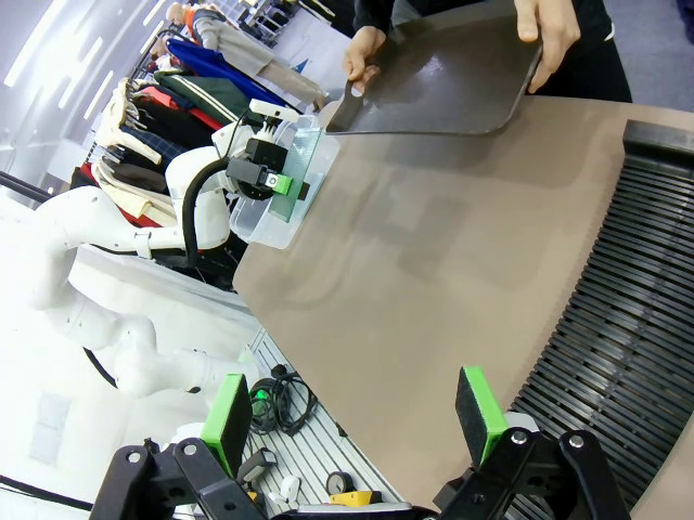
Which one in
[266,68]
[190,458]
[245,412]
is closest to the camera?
[190,458]

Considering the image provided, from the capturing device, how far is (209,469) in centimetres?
8.5

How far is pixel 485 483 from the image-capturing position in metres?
0.081

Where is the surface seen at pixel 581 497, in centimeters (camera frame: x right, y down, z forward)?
(5.6, 5.6, 7.1)

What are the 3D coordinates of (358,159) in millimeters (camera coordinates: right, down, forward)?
(23, -234, 827)

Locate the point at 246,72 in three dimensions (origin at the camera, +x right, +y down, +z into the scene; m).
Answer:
(-0.739, -1.433, 2.567)

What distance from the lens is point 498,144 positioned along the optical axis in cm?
55.0

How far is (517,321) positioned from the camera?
43.2cm

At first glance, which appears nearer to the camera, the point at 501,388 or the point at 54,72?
the point at 501,388

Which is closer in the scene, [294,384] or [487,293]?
[487,293]

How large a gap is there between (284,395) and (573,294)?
2.444 feet

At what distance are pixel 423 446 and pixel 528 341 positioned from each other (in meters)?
0.187

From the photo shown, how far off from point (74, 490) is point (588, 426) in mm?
1979

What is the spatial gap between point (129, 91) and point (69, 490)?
1924mm

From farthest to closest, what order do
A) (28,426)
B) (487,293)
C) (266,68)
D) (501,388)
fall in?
1. (266,68)
2. (28,426)
3. (487,293)
4. (501,388)

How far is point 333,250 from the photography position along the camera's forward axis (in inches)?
30.25

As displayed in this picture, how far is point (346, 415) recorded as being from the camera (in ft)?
1.898

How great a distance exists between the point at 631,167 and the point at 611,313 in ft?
0.560

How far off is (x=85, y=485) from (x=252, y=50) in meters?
2.892

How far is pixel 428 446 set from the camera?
45.4 cm

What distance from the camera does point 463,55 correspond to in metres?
0.471

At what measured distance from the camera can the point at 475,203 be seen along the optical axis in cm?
54.7

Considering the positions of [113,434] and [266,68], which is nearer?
[113,434]
